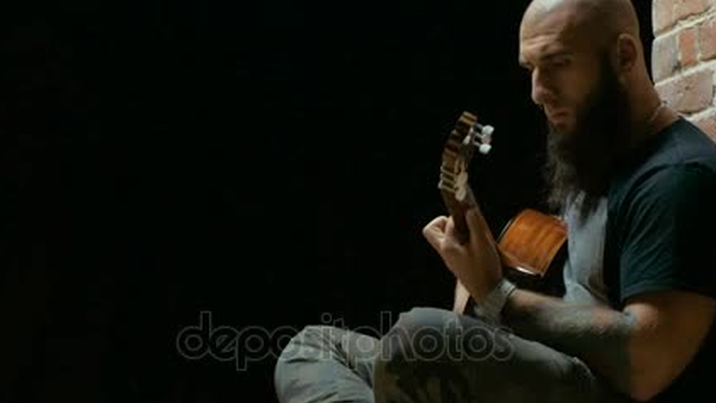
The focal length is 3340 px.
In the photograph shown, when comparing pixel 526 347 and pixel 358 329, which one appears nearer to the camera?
pixel 526 347

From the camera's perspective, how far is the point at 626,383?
481 centimetres

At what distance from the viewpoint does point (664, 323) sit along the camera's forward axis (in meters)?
4.76

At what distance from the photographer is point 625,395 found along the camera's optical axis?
4.87 meters

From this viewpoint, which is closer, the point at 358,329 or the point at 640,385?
the point at 640,385

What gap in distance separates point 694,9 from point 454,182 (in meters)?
0.84

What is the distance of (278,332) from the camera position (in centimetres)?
908

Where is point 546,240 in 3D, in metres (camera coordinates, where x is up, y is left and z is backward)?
(-0.06, -0.30, -5.38)

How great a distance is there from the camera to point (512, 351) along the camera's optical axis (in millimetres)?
4753

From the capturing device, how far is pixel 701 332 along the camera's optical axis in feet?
15.9

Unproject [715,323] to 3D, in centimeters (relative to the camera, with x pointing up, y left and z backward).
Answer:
(-18, -53, -500)

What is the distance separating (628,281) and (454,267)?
36 centimetres

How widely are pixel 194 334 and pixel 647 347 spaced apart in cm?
424

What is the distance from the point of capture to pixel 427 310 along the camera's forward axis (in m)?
4.79

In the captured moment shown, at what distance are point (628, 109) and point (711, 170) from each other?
0.29 metres

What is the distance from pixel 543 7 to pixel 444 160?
322 millimetres

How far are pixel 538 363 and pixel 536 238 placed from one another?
2.10 ft

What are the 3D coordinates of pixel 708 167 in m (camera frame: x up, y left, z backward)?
(0.05, -0.52, -5.00)

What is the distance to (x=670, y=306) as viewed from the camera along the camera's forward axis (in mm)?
4778

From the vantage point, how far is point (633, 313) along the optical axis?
4.77 metres
